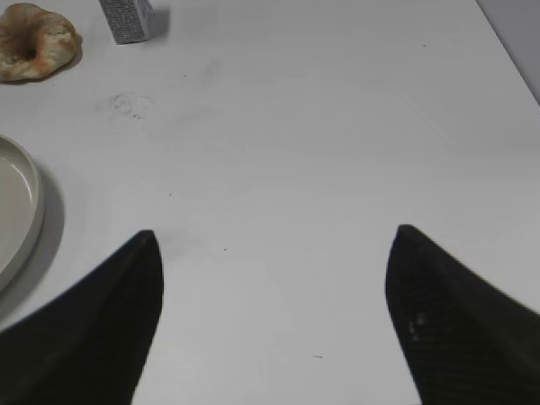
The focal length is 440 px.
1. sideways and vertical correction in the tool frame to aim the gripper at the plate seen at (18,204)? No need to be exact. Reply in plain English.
It's 23 cm left and 12 cm down in the gripper's frame.
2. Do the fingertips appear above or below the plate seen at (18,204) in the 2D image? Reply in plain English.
In the 2D image, the fingertips are below the plate seen at (18,204).
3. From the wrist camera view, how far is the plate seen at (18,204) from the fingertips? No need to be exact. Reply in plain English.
It's 37 cm.
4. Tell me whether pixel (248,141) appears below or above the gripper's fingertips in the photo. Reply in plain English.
Pixel (248,141) appears above the gripper's fingertips in the photo.
